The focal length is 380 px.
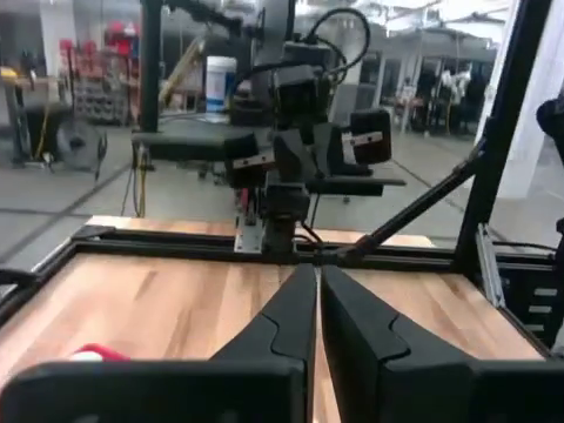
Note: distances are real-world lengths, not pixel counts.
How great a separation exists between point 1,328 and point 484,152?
30.46 inches

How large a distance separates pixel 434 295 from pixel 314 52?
45.2 cm

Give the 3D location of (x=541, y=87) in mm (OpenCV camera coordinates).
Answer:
(2141, -1023, 3111)

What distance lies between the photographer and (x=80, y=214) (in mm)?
2956

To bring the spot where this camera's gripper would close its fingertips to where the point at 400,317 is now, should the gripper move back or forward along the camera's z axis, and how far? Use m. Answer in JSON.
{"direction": "back", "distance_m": 0.037}

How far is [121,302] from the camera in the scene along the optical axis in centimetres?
55.6

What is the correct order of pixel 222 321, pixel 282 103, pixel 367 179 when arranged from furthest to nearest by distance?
pixel 367 179 → pixel 222 321 → pixel 282 103

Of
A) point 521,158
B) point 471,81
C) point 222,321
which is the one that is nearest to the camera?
point 222,321

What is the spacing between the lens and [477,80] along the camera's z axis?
4.081 metres

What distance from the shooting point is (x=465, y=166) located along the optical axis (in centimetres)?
67.3

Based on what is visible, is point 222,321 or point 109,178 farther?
point 109,178

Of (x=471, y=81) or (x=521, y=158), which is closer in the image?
(x=521, y=158)

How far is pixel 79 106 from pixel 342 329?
4515mm

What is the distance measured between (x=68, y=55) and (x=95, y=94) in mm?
433

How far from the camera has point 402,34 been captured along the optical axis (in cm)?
391.8

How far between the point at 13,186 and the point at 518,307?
3.932 metres

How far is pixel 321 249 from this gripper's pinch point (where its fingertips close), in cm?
63.9

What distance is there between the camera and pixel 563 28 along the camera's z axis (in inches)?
116.53

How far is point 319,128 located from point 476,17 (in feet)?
14.419

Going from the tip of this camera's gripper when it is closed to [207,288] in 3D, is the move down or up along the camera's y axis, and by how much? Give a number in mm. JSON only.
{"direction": "down", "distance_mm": 104}

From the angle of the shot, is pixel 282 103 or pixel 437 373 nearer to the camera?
pixel 437 373

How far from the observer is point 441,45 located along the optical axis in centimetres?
396.4

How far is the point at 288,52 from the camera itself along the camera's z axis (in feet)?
1.568

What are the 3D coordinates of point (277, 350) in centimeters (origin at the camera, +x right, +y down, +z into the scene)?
(-0.1, 2.2, 6.0)

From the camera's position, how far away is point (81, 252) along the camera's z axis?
0.683 metres

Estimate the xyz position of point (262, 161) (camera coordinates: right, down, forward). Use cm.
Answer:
(-2.2, -5.6, 43.0)

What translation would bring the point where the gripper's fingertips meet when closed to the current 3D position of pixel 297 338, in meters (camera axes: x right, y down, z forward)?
(-0.008, 0.001, -0.045)
